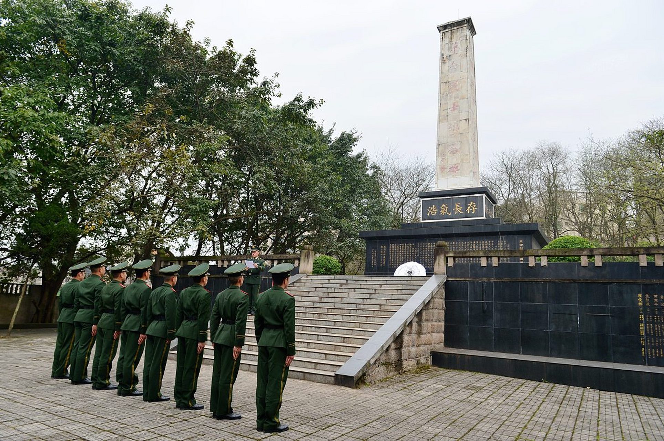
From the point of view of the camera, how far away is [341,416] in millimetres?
5184

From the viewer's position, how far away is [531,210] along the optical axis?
28062 millimetres

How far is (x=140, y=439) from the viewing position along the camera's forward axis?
406cm

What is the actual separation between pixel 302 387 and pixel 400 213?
23234 mm

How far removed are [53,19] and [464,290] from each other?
14.8m

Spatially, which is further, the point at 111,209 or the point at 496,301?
the point at 111,209

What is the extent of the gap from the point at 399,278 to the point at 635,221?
43.3 feet

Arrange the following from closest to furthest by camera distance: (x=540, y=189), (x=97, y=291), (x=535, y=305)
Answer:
(x=97, y=291) → (x=535, y=305) → (x=540, y=189)

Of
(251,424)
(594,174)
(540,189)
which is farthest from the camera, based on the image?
(540,189)

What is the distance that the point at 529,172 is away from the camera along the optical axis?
2867cm

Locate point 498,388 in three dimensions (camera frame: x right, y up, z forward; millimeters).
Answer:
(2928, -2950, 7477)

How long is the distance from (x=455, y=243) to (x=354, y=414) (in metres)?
10.1

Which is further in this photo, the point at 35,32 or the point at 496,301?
the point at 35,32

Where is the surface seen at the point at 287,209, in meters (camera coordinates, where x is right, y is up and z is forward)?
(-1.99, 0.50, 19.05)

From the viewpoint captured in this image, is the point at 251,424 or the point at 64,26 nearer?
the point at 251,424

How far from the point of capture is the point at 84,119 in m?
14.1

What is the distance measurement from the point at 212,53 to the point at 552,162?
22420 mm

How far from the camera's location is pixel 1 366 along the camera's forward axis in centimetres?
760

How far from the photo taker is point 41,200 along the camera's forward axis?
13680mm

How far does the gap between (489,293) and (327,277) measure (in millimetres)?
4641

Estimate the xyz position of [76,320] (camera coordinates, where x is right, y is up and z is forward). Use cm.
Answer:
(-400, -156, 667)

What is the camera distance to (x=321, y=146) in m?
21.5

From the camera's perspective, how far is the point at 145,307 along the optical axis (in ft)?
19.7
